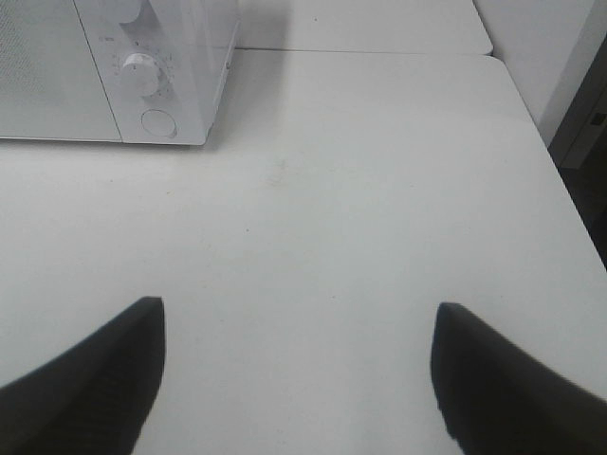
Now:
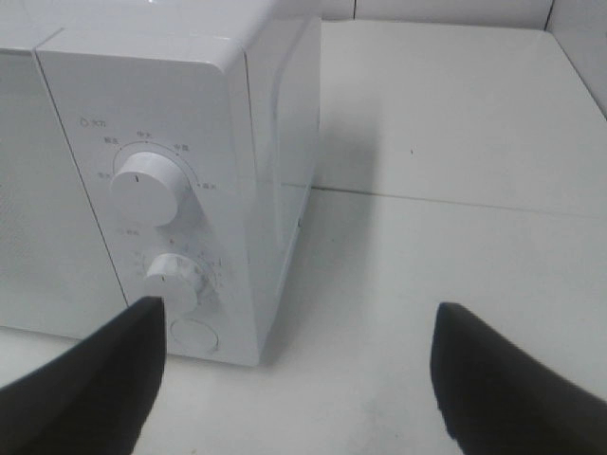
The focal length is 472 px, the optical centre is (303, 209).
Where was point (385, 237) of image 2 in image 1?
[293, 75]
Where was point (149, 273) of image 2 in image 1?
[123, 66]
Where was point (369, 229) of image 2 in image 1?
[281, 71]
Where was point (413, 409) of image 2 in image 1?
[308, 162]
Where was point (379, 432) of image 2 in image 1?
[287, 174]
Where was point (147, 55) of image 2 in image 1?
out of view
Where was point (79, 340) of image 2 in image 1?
[74, 146]
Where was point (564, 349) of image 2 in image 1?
[407, 126]
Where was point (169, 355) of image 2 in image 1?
[142, 146]
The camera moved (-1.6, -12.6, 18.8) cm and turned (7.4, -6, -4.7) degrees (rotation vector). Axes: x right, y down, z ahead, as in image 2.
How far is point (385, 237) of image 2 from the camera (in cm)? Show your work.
In image 1: (293, 75)
Lens distortion: small
Without the rotation = (293, 75) rotated by (-7.4, 6, 4.7) degrees = (350, 140)
Disparity in y = 140 - 237 = -97 px
Pixels from centre = 140 - 209 = -69 px
Depth = (focal length * move down - pixels from centre * move ahead) / disparity = (472 * (-12.6) - (-69) * 18.8) / (-97) = (-5947.2 - (-1297.2)) / (-97) = -4650 / (-97) = 47.9 cm
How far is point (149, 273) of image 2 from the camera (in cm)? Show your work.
In image 1: (123, 66)
Lens distortion: small
Without the rotation = (123, 66) rotated by (-7.4, 6, 4.7) degrees = (191, 123)
Disparity in y = 123 - 273 = -150 px
Pixels from centre = 123 - 209 = -86 px
Depth = (focal length * move down - pixels from centre * move ahead) / disparity = (472 * (-12.6) - (-86) * 18.8) / (-150) = (-5947.2 - (-1616.8)) / (-150) = -4330.4 / (-150) = 28.9 cm
